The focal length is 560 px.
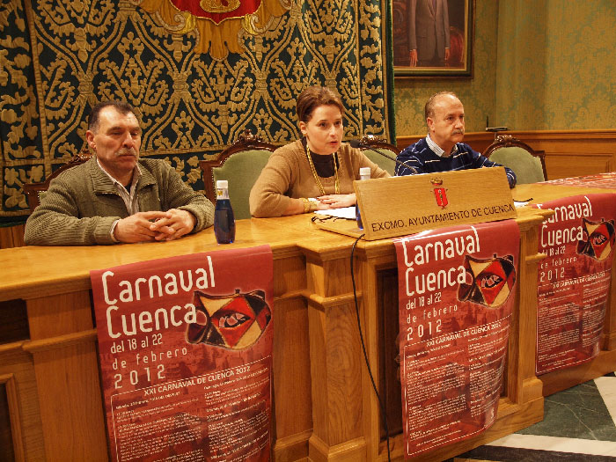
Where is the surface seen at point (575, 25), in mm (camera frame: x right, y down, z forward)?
(2153, -1647, 4535)

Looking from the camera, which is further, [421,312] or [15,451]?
[421,312]

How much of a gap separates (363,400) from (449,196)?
0.67m

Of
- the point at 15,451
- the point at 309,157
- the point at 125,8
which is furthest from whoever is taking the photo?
the point at 125,8

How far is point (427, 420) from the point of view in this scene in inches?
66.4

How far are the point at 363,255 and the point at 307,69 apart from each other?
243cm

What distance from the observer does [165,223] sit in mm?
1736

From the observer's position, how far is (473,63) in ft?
15.9

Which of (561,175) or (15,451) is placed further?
(561,175)

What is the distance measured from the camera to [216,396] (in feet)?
4.90

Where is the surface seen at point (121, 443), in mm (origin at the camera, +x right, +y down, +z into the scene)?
(-463, 527, 1397)

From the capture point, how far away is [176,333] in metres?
1.43

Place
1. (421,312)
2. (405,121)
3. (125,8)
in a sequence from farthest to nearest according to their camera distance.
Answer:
(405,121)
(125,8)
(421,312)

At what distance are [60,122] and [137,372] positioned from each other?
6.94 feet

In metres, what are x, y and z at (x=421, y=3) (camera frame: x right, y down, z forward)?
(0.90, -1.80, 4.46)

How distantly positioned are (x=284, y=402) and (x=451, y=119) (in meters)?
1.54

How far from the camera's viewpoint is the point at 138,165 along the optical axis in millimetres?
2006

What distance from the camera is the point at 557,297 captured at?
2.15 metres

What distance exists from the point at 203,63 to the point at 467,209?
2.23 metres

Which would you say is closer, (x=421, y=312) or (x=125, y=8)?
(x=421, y=312)

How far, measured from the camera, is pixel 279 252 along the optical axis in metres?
1.60

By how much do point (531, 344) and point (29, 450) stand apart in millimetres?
1605

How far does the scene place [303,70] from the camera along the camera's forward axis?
371 cm
